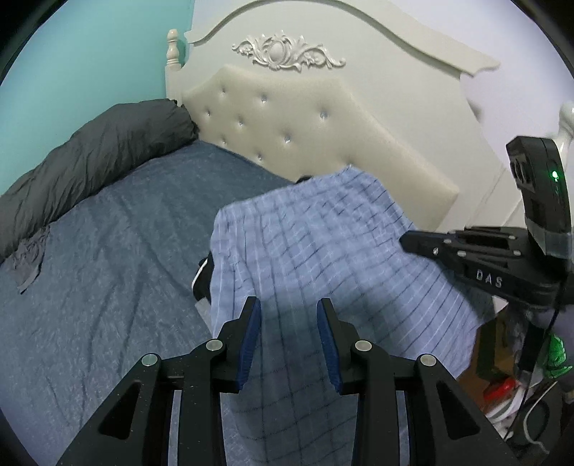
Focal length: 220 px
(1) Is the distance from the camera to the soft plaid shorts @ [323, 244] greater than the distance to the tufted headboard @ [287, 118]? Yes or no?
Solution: No.
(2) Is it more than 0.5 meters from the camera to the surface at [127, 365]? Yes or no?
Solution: No.
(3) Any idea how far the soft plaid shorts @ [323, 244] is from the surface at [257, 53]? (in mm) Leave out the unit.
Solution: 584
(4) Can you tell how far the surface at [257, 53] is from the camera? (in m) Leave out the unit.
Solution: 0.43
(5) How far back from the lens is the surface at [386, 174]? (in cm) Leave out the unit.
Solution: 42
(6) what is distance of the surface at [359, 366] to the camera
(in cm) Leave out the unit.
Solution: 7
